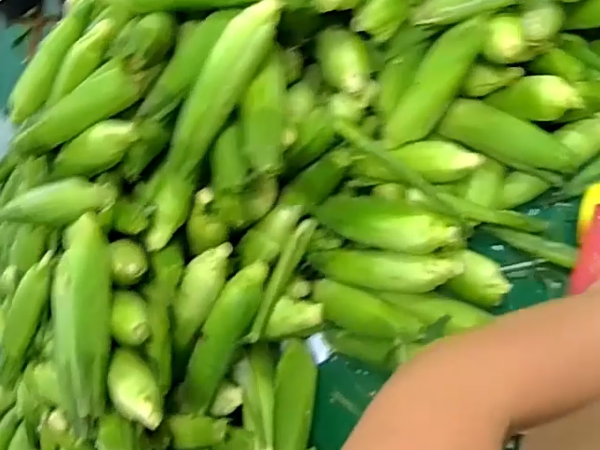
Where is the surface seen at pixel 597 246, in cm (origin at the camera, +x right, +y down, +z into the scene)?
(27.3, 2.3, 48.0)

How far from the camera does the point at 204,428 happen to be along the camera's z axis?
73.2 cm

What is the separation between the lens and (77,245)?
2.195 feet

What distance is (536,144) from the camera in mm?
688

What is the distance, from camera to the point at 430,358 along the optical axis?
0.989ft

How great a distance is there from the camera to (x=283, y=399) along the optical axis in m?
0.755

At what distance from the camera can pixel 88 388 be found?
0.608 m

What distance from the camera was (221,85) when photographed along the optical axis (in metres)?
0.643

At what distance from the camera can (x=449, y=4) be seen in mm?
627

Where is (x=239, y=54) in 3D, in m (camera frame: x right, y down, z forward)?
(-0.075, -0.189, 0.633)

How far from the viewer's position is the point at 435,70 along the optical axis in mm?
654

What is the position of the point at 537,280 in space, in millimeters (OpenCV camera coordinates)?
(297, 73, 677)
